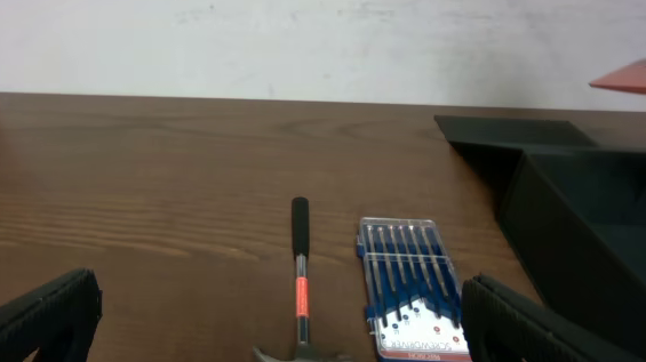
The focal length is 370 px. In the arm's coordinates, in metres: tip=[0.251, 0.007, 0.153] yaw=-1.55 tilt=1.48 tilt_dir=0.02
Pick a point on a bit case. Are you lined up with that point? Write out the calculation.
Bit case: at (413, 290)
Where the gripper would land if lowered vertically: below the picture
Offset right in the picture ≈ 0.103 m
Offset up in the picture ≈ 0.127 m
Picture right, in the arm's axes = (cos(yaw), sin(yaw)) = (cos(-1.55), sin(-1.55)) = (0.021, -1.000)
Picture up, in the arm's axes = (-sin(yaw), cos(yaw)) = (1.000, 0.021)
Move = offset right × picture right + offset up × picture up = 0.103 × (0.021, -1.000) + 0.127 × (1.000, 0.021) = (0.129, -0.100) m
Goal = tip + move = (0.251, 0.007) + (0.129, -0.100) = (0.380, -0.093) m
Length of the move = √(0.129² + (-0.100)²) = 0.163 m
Lined up (within 0.02 m)? 0.163 ≥ 0.02, so no
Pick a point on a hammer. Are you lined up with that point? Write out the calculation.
Hammer: at (298, 216)
Where the gripper would land if lowered vertically: below the picture
Offset right in the picture ≈ 0.019 m
Offset up in the picture ≈ 0.220 m
Picture right, in the arm's axes = (cos(yaw), sin(yaw)) = (cos(-1.55), sin(-1.55)) = (0.021, -1.000)
Picture up, in the arm's axes = (-sin(yaw), cos(yaw)) = (1.000, 0.021)
Move = offset right × picture right + offset up × picture up = 0.019 × (0.021, -1.000) + 0.220 × (1.000, 0.021) = (0.220, -0.014) m
Goal = tip + move = (0.251, 0.007) + (0.220, -0.014) = (0.471, -0.007) m
Length of the move = √(0.220² + (-0.014)²) = 0.220 m
Lined up (within 0.02 m)? 0.220 ≥ 0.02, so no
